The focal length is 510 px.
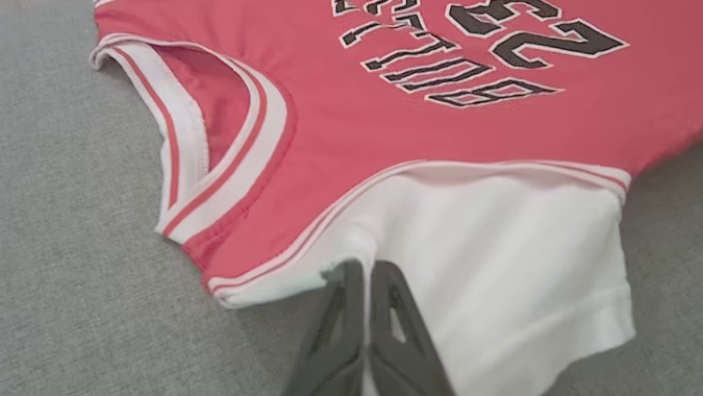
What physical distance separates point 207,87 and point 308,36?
0.073 m

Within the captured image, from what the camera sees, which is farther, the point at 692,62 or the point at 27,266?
the point at 692,62

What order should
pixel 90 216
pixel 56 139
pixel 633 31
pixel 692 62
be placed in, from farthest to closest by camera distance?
pixel 633 31, pixel 692 62, pixel 56 139, pixel 90 216

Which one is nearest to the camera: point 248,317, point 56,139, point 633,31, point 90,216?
point 248,317

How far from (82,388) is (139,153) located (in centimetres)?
11.5

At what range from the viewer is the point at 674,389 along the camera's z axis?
192 mm

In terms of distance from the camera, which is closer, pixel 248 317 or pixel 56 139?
pixel 248 317

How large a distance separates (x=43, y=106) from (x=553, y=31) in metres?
0.297

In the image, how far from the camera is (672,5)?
341mm

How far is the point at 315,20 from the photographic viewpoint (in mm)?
324

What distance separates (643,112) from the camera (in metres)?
0.253

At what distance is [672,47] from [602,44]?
1.58 inches

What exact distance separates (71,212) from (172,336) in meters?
0.080

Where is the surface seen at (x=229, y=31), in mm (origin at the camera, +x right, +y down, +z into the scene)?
(-72, -98, 311)

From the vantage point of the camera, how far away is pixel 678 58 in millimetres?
291

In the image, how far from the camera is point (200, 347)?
18.7 cm

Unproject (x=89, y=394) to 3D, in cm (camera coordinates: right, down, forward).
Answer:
(-9.2, 6.9, 17.3)

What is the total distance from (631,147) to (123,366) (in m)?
0.232

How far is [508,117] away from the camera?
255mm

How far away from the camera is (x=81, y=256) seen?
0.209m

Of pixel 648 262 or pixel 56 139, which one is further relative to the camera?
pixel 56 139

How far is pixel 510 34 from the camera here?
0.318 metres

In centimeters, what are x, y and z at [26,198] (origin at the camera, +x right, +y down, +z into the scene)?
(-14.5, 0.0, 22.9)
